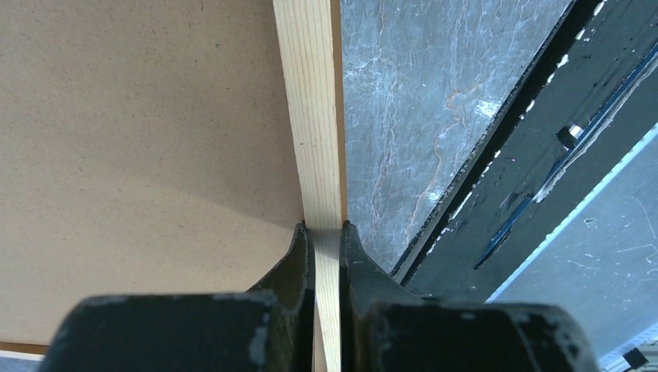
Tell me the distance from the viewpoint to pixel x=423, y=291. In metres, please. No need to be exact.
0.37m
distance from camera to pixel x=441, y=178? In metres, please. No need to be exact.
0.27m
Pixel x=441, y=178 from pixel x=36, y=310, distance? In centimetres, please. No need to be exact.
30cm
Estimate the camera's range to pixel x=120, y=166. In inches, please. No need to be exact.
6in
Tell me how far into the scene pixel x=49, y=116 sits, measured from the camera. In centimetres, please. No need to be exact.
13cm
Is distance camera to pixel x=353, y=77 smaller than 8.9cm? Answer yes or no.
no
